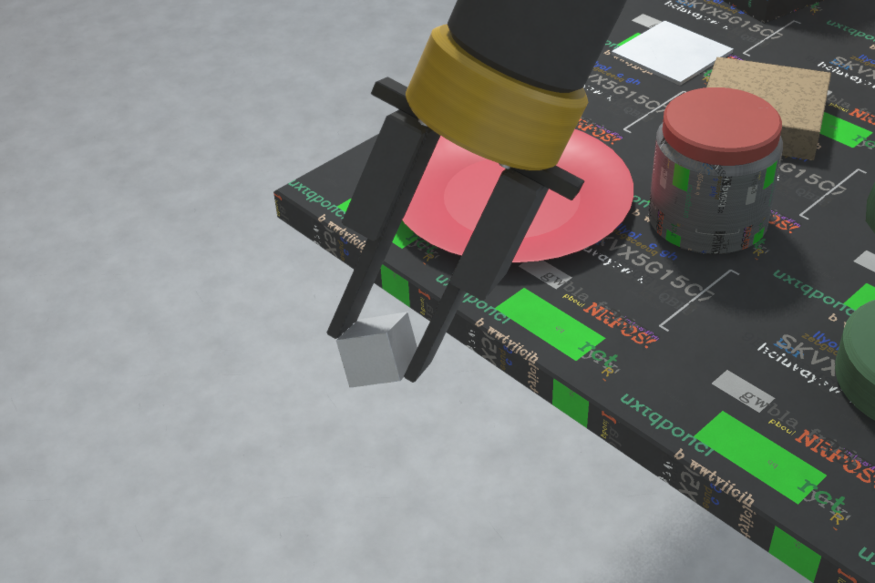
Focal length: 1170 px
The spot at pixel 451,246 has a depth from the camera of 86 centimeters.
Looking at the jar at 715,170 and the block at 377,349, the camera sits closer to the block.
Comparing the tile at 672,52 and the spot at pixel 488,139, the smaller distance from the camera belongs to the spot at pixel 488,139.
